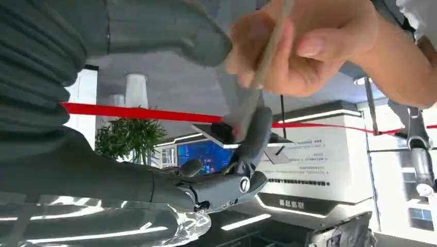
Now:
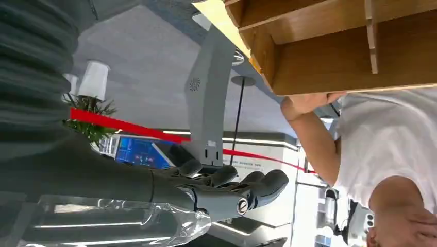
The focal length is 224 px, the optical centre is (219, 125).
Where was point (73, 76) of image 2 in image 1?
[120, 96]
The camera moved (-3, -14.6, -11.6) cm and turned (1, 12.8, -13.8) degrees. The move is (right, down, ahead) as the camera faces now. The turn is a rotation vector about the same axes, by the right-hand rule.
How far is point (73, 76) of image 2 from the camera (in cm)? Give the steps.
In image 1: (120, 96)
Lens distortion: small
With the camera's turn undone = (120, 96) rotated by (-1, -12.8, 13.8) degrees = (65, 64)
Disparity in y = 64 − 76 = -12 px
Pixels from centre = 64 − 125 = -61 px
Depth = (focal length × move down − pixels from centre × move ahead) / disparity = (224 × (-14.6) − (-61) × (-11.6)) / (-12) = (-3270.4 − 707.6) / (-12) = -3978 / (-12) = 331.5 cm
